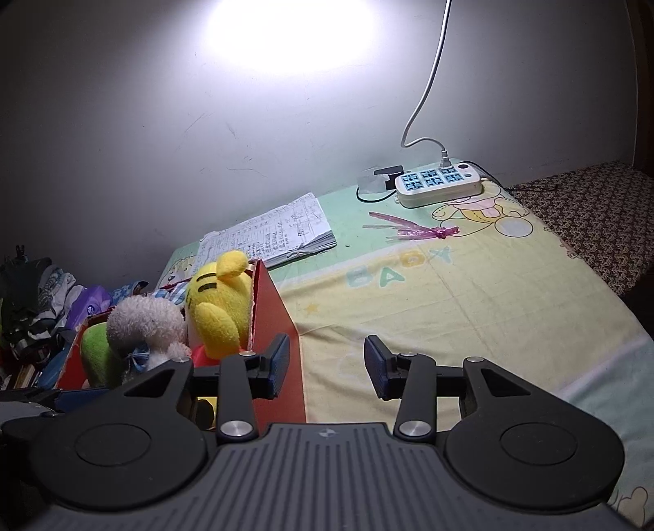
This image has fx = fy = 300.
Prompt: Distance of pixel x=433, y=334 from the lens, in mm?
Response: Somewhere near 332 millimeters.

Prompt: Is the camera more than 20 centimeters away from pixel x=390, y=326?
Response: Yep.

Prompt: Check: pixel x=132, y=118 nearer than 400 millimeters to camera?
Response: Nope.

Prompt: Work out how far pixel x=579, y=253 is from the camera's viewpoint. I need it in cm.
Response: Maybe 48.8 centimeters.

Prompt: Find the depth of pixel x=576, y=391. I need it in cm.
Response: It's about 21.1 centimeters away.

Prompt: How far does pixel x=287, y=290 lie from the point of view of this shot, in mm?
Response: Its depth is about 469 millimeters.

